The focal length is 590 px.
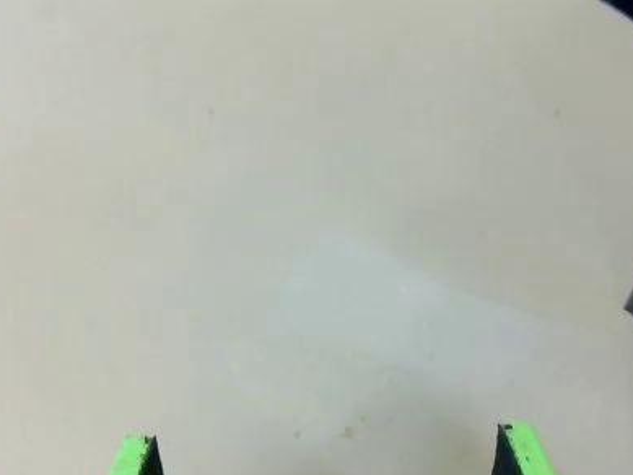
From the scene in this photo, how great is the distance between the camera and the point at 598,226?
30.3 centimetres

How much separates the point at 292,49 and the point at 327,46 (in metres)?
0.022

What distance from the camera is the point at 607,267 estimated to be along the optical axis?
0.297 metres

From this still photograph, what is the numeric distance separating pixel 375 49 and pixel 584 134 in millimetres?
132

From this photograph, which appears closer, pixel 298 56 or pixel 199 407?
pixel 199 407

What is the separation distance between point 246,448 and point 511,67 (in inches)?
10.36

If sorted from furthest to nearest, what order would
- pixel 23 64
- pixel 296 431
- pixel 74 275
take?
pixel 23 64 → pixel 74 275 → pixel 296 431

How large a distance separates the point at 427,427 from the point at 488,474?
4.0cm

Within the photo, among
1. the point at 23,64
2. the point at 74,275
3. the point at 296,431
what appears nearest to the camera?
the point at 296,431

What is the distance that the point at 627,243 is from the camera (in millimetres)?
299

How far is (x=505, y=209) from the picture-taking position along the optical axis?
31.0cm

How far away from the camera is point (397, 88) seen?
335mm

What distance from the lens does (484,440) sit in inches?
11.03

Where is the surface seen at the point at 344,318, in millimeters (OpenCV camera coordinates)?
(14, 41, 304)

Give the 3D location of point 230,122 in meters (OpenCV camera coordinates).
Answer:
(-0.050, -0.067, 0.340)

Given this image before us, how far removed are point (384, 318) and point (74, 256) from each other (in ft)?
0.599

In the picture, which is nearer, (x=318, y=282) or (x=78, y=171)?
(x=318, y=282)

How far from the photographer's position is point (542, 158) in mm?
316

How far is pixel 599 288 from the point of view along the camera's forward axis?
0.294 metres

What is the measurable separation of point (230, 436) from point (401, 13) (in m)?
0.266

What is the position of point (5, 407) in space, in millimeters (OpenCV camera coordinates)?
(-186, 99, 310)

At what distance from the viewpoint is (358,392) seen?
0.294 meters
